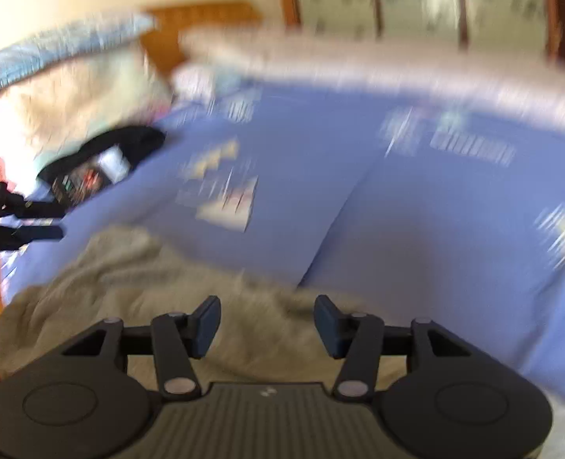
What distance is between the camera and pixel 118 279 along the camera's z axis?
24.5 centimetres

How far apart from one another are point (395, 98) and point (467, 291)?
56.4cm

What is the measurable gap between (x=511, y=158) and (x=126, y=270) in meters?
0.567

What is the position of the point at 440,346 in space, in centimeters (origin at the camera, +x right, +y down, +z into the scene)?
(4.9, 3.5, 7.6)

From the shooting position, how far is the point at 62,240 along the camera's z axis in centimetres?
33.5

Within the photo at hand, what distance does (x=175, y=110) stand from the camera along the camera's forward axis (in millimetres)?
759

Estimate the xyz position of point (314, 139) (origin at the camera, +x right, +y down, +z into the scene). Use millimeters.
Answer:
(53, -145, 460)

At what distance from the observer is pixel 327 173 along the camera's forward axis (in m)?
0.375

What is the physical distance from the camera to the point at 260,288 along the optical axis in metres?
0.231

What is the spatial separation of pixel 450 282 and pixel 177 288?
233 mm

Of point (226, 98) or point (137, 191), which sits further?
point (226, 98)

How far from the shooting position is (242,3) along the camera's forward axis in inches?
53.71

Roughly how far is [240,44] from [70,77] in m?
0.648

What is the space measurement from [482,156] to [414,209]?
0.216 m

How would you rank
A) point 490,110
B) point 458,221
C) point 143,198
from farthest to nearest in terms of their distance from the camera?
point 490,110
point 143,198
point 458,221

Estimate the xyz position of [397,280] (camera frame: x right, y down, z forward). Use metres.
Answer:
(0.094, 0.042, 0.226)

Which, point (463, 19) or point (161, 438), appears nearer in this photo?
point (161, 438)

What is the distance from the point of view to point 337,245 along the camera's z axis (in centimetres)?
26.9

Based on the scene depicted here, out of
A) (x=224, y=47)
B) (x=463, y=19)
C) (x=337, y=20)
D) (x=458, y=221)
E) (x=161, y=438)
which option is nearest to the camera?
(x=161, y=438)

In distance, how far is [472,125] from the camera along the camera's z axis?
476 mm

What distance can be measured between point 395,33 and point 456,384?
223.4cm

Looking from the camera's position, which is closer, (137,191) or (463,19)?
(137,191)

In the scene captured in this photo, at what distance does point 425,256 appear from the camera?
24.3 centimetres
